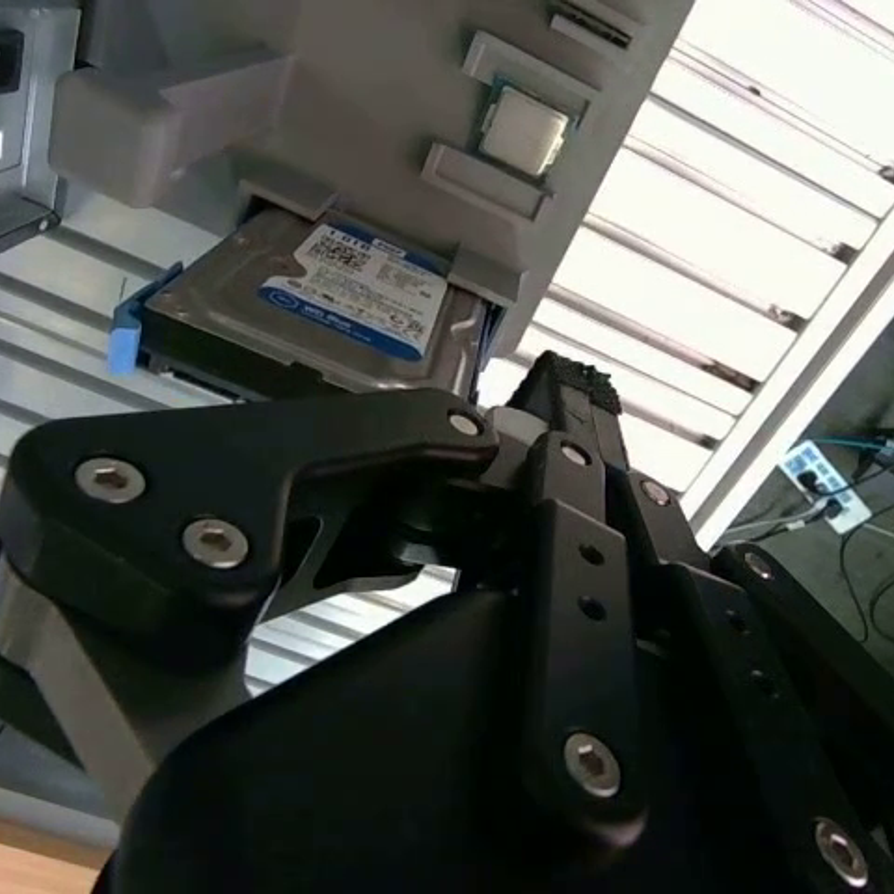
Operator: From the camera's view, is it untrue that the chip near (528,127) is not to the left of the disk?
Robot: no
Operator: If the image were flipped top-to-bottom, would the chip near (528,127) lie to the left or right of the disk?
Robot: right
